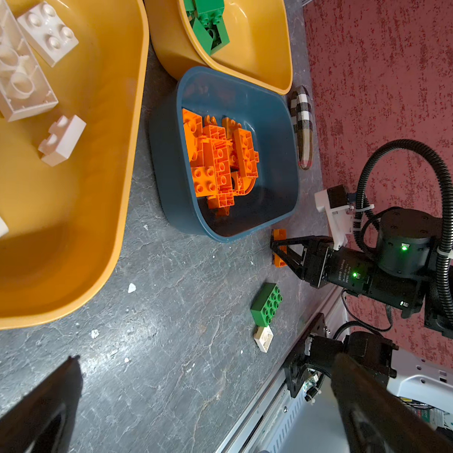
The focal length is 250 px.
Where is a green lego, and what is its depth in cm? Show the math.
Location: (268, 299)
Edges: (255, 323), (276, 284)
Span in the image = sqrt((276 - 255)^2 + (323 - 284)^2) = 44 px
Physical span: about 6.8 cm
Depth = focal length * physical span / span in the image = 250 * 6.8 / 44 = 38.6 cm
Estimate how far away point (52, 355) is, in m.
0.199
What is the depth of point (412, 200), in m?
0.628
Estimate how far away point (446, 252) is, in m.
0.268
